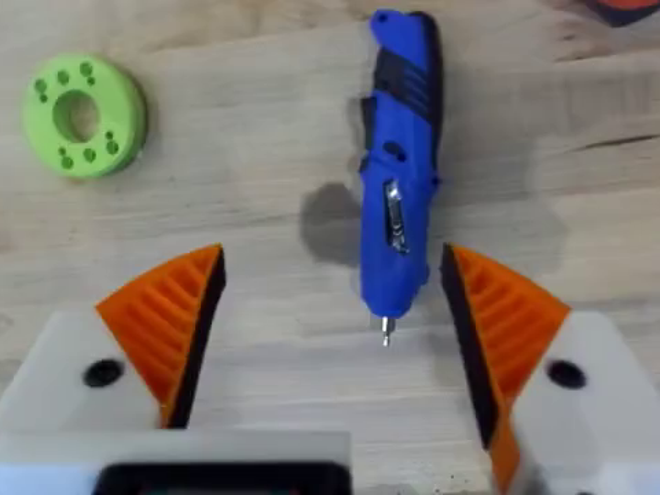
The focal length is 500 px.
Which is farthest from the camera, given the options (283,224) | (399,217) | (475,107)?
(283,224)

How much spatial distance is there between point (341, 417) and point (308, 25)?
0.30 meters

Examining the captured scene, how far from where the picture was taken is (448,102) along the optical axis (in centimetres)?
35.5

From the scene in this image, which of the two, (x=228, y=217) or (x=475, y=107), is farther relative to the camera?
(x=228, y=217)

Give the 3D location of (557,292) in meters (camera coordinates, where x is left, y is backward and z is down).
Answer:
(-0.167, -0.370, 0.033)

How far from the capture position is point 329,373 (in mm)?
401

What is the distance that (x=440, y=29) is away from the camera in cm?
34.7

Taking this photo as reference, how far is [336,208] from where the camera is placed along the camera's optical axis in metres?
0.38

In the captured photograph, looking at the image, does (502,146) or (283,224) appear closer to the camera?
(502,146)

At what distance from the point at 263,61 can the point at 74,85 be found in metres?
0.14

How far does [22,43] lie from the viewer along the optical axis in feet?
1.25

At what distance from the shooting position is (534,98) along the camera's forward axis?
13.71 inches

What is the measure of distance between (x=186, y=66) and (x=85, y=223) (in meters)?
0.15

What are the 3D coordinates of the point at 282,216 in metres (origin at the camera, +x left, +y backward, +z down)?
(0.036, -0.383, -0.024)

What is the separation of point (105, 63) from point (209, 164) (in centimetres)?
10.0

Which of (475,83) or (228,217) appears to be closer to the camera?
(475,83)

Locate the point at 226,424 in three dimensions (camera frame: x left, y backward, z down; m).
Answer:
(0.086, -0.418, 0.146)

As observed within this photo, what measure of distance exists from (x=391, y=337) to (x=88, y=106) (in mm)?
292

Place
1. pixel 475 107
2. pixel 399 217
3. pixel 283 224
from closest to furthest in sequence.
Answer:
pixel 399 217 < pixel 475 107 < pixel 283 224

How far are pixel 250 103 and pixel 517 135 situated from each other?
0.19m

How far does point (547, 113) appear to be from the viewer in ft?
1.15

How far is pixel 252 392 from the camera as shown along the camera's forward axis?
0.41m

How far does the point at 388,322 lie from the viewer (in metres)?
0.37
